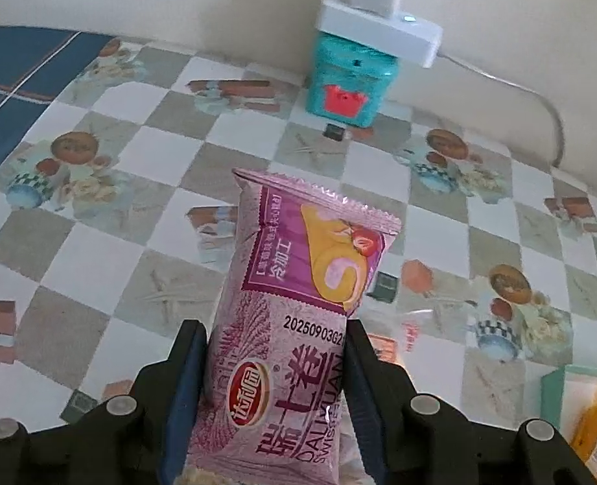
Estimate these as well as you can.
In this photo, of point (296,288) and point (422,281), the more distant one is point (422,281).
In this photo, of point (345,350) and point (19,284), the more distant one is point (19,284).
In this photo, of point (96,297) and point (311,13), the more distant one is point (311,13).
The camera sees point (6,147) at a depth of 31.3 cm.
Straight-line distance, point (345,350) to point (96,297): 22.2 cm.
